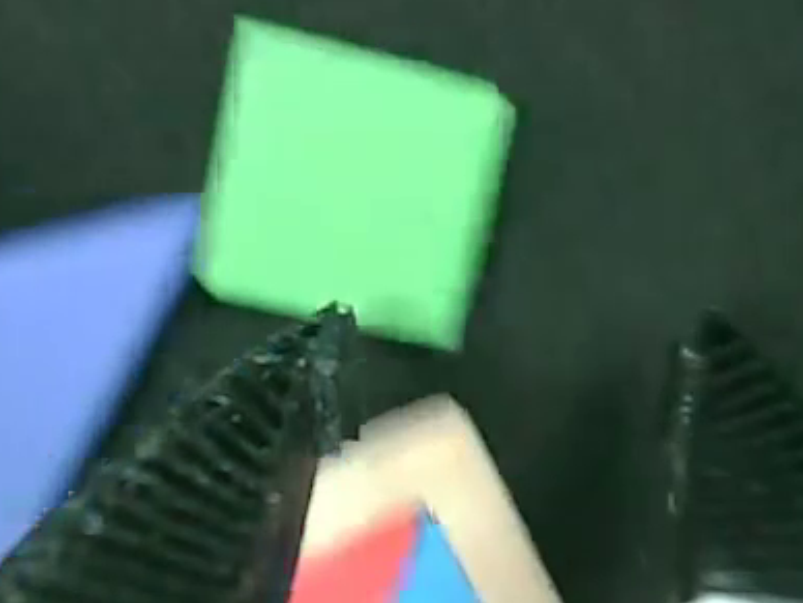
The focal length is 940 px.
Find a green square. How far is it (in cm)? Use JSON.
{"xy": [357, 164], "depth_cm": 13.1}
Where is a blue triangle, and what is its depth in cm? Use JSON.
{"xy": [15, 338], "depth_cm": 13.4}
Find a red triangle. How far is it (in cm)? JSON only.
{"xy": [342, 597], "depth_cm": 14.2}
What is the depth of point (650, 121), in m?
0.14
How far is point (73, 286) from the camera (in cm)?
13.4
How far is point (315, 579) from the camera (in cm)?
14.2
